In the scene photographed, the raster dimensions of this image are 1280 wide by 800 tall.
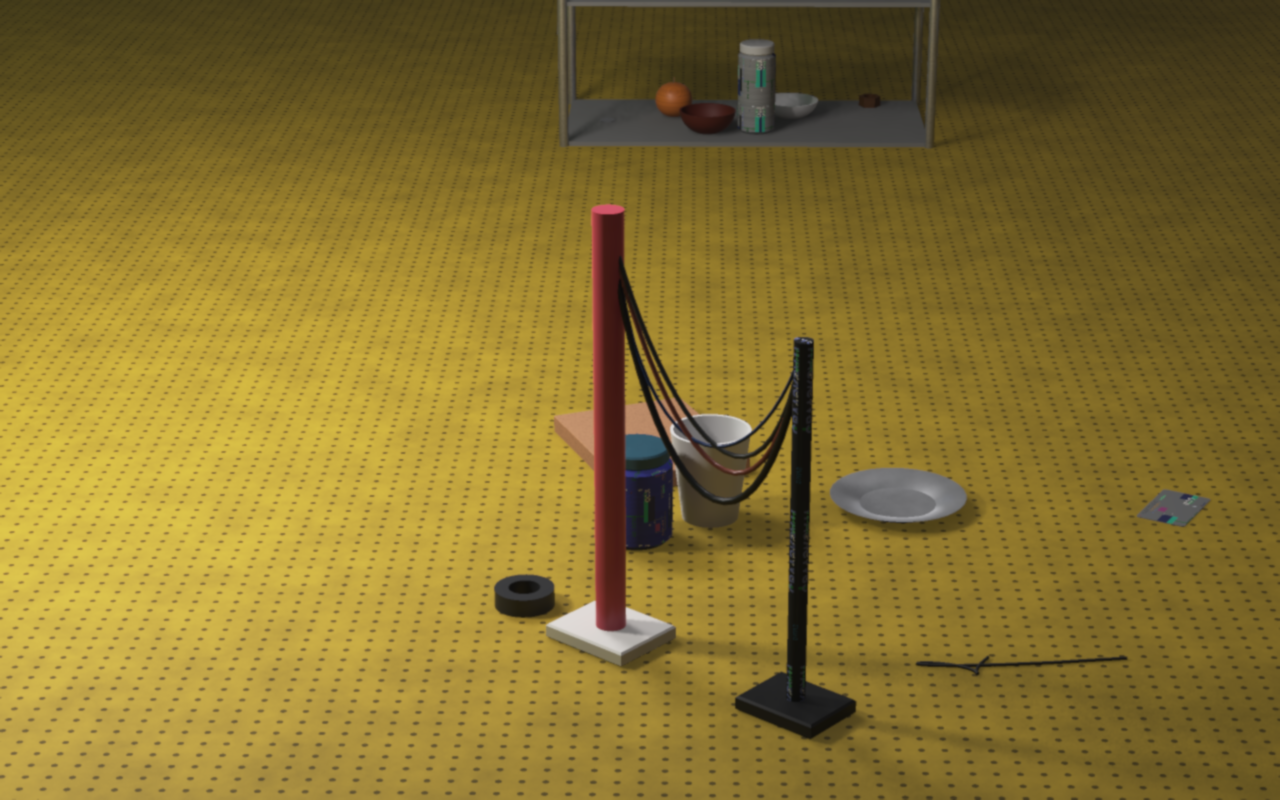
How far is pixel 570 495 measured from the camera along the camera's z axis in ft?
9.031

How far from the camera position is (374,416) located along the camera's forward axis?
2.973 meters

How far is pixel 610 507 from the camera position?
2.362 meters

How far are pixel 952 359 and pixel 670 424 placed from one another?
448 mm

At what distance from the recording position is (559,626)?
241.9cm

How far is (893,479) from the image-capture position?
276.8 cm

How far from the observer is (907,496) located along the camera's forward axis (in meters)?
2.738

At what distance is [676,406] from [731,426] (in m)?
0.258

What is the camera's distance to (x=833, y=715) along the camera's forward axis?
2256 millimetres

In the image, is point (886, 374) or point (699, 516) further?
point (886, 374)

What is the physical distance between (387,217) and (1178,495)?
1421 millimetres

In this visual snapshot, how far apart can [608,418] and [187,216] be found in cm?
156.7

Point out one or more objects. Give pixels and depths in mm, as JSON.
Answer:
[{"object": "plate", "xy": [898, 495], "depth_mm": 2740}]

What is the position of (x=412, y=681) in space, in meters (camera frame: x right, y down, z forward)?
(-0.213, 0.263, 2.346)

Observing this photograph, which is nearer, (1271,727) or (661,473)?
(1271,727)

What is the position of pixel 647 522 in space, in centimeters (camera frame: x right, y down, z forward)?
(0.8, 12.7, 260.1)

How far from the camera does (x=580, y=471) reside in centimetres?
281.6

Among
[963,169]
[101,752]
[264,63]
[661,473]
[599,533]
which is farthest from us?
[264,63]
